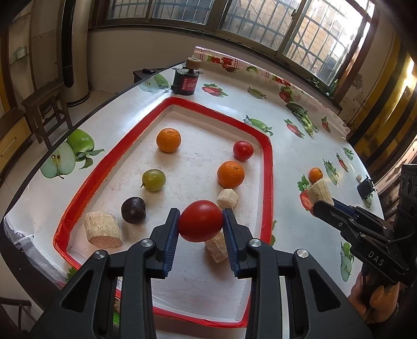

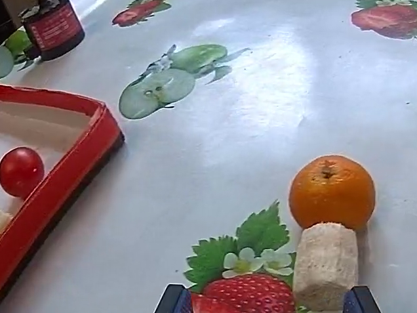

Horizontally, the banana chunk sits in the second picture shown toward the right.
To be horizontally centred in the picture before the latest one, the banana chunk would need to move left.
